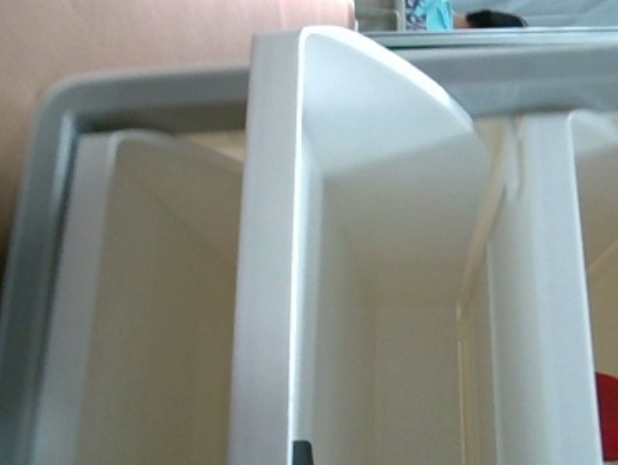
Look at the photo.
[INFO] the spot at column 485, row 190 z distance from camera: 21.4 cm
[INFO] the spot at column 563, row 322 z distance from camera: 16.2 cm
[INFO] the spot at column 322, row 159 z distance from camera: 20.2 cm
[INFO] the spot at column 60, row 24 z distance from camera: 21.5 cm
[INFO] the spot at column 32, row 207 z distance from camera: 18.8 cm
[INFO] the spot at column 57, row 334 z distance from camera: 18.0 cm
